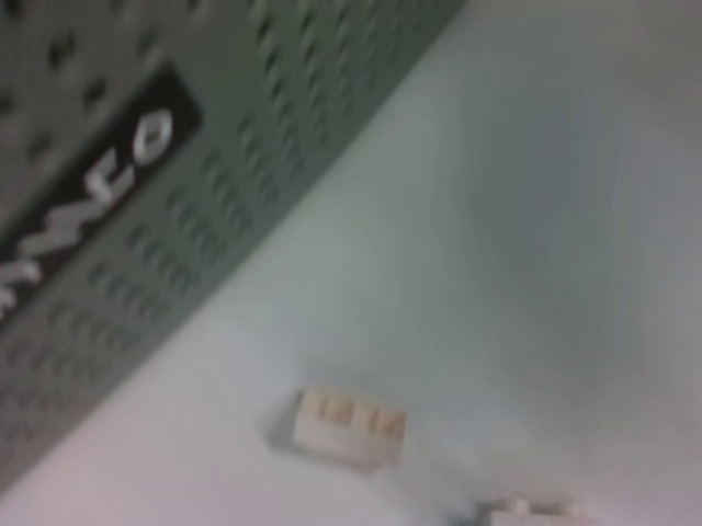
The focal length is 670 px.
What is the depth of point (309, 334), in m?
0.210
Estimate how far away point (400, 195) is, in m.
0.218
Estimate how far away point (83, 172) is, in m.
0.105
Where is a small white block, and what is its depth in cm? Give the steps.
Pixel: (344, 427)
Opposite edges: (296, 415), (402, 443)
Span in pixels = sqrt((402 - 296)^2 + (443 - 415)^2) = 110 px
True span: about 3.1 cm
Depth = focal length * true span / span in pixels = 670 * 3.1 / 110 = 18.9 cm
